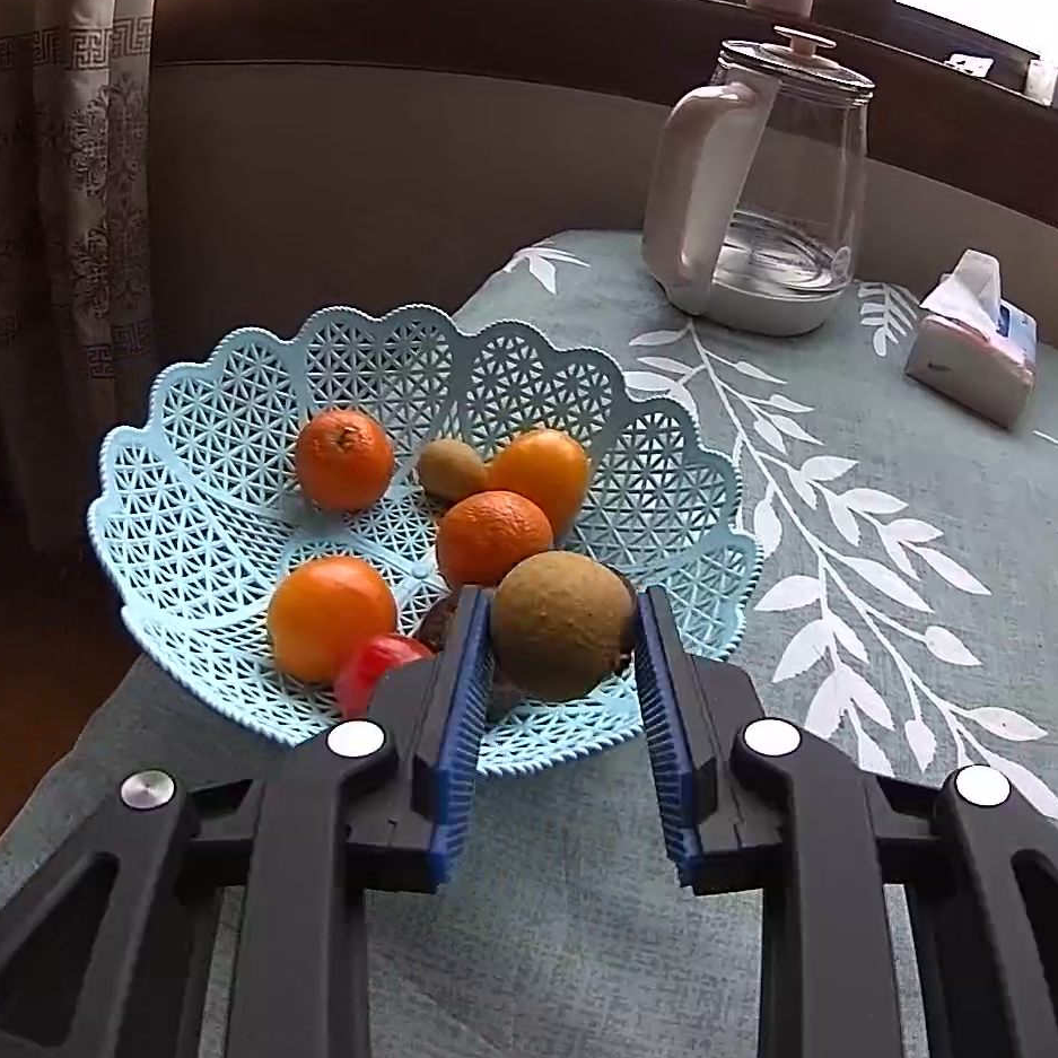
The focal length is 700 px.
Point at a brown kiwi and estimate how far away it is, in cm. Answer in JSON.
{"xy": [562, 622], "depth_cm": 10.8}
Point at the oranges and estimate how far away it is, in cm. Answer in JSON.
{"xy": [495, 534], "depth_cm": 22.3}
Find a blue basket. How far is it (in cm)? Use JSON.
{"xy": [204, 486], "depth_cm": 23.1}
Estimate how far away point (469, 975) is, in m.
0.139
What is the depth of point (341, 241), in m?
0.782
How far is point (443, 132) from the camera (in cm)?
68.8
